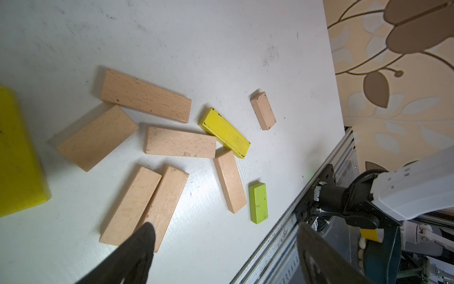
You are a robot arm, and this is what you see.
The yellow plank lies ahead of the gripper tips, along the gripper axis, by 14.9cm.
